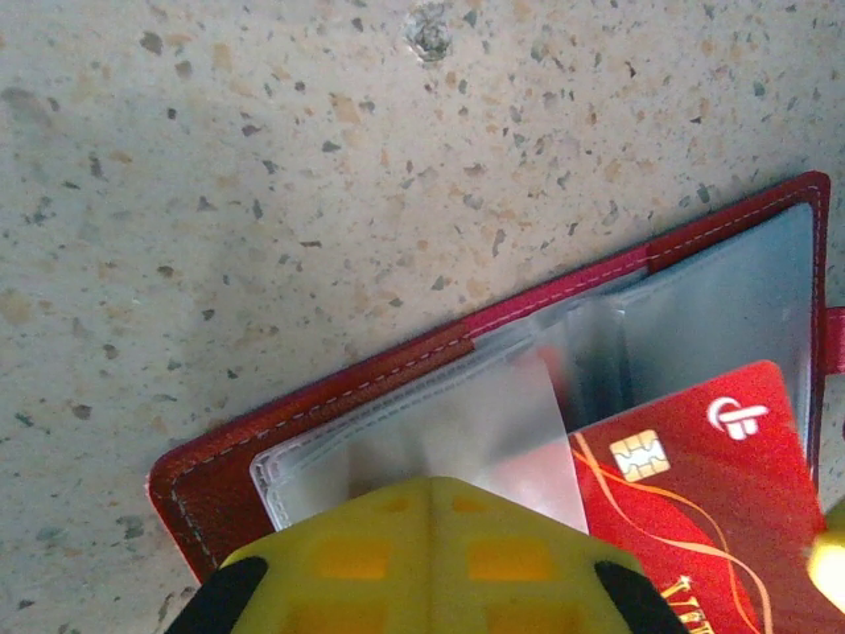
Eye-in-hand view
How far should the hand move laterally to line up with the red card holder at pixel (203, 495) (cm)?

Left 3.6 centimeters.

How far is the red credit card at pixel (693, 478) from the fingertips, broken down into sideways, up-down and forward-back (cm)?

Right 4.9 centimeters, up 0.3 centimeters and forward 0.4 centimeters.

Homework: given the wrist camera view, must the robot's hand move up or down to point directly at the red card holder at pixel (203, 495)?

Up.

